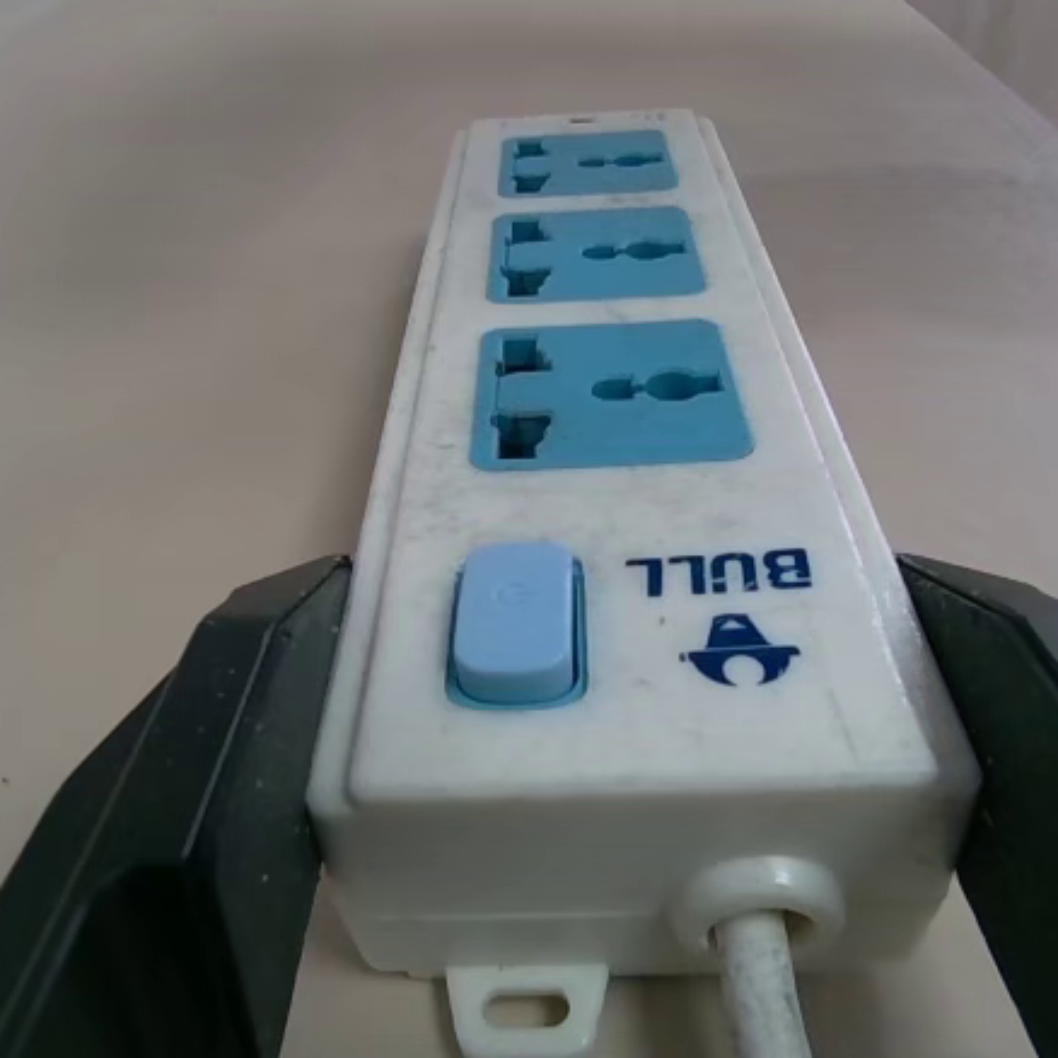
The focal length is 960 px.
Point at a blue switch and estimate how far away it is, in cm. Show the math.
Pixel: (515, 648)
Edges: (455, 624), (578, 624)
Size in the image = 578 - 455 = 123 px
Actual size ≈ 1.1 cm
Depth = focal length · actual size / size in the image = 960 · 1.1 / 123 = 8.6 cm
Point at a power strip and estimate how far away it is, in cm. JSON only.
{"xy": [638, 711], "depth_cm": 8.3}
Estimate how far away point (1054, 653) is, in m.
0.072
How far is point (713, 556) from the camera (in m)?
0.097
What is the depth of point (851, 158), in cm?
27.0
